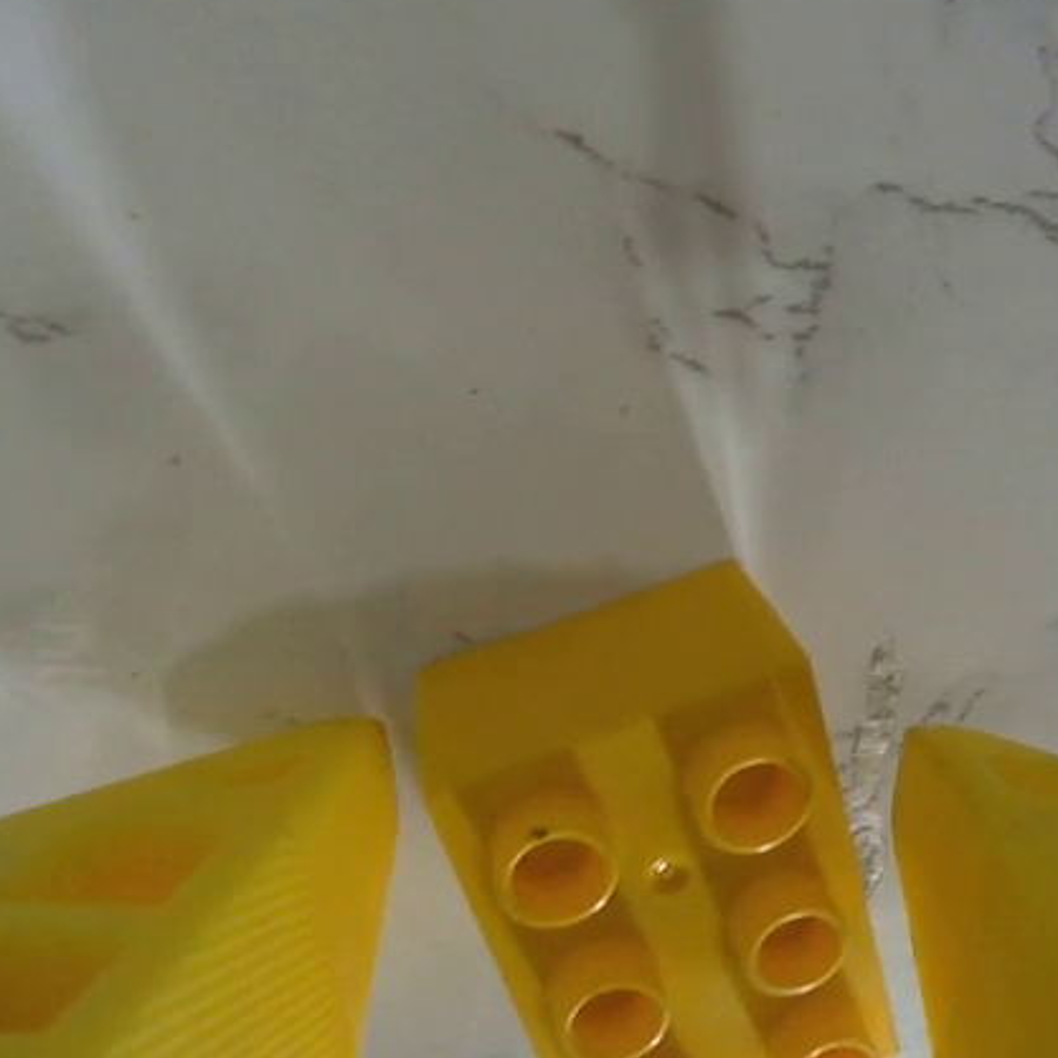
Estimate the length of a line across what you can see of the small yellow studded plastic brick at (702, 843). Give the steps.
Real size: about 3.1 cm
Edges: (470, 902), (842, 809)
Size in the image = sqrt((842 - 470)^2 + (902 - 809)^2) = 383 px
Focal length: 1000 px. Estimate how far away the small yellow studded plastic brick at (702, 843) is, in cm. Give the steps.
Depth = focal length * real size / size in the image = 1000 * 3.1 / 383 = 8.1 cm
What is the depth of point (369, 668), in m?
0.09
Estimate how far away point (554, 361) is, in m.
0.09
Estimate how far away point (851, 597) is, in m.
0.10
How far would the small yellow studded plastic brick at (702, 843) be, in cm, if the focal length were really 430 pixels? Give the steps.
Depth = focal length * real size / size in the image = 430 * 3.1 / 383 = 3.5 cm
